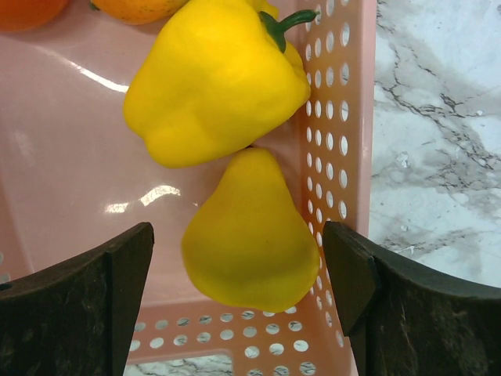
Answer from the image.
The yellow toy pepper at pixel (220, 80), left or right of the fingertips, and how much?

left by 0.5 centimetres

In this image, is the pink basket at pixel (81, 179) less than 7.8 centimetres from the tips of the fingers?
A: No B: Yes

A

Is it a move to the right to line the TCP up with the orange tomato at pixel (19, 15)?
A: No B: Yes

A

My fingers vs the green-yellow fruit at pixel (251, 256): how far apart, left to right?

right by 0.6 centimetres

